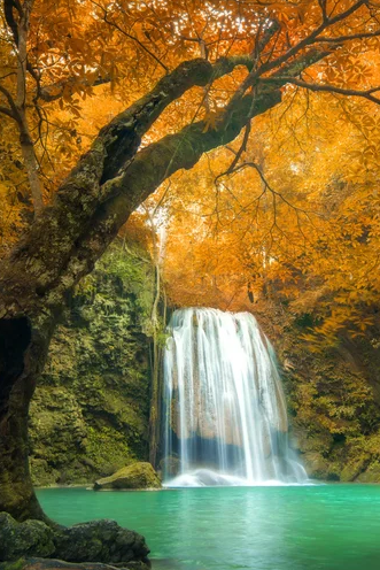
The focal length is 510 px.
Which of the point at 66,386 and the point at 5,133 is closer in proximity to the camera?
the point at 5,133

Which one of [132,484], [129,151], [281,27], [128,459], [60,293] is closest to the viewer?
[60,293]

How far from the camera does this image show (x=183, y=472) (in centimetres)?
1392

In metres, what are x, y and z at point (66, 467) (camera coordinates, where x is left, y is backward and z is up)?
(3.21, -13.17, -4.72)

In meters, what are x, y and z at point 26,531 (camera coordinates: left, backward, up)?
(0.99, -3.08, -1.50)

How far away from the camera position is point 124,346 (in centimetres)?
1533

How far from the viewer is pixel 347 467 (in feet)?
49.2

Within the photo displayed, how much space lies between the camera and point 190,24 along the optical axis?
4640 mm

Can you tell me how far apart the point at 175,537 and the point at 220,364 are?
33.5 ft

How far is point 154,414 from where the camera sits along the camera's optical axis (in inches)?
564

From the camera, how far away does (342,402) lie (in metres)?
16.5

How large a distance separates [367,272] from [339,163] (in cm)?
823

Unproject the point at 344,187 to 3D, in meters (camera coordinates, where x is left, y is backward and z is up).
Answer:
(-5.25, -17.24, 3.29)

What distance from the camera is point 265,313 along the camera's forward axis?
732 inches

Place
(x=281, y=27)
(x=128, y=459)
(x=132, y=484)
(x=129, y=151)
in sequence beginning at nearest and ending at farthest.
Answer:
(x=129, y=151)
(x=281, y=27)
(x=132, y=484)
(x=128, y=459)

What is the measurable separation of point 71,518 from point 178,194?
970cm

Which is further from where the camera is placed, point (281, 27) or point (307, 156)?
point (307, 156)

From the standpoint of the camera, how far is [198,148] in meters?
4.84

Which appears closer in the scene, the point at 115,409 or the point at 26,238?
the point at 26,238

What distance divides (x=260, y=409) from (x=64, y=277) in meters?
13.0

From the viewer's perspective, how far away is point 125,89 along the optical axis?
7.50 metres

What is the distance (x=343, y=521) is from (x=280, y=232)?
4.05 metres

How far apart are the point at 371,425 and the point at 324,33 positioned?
515 inches
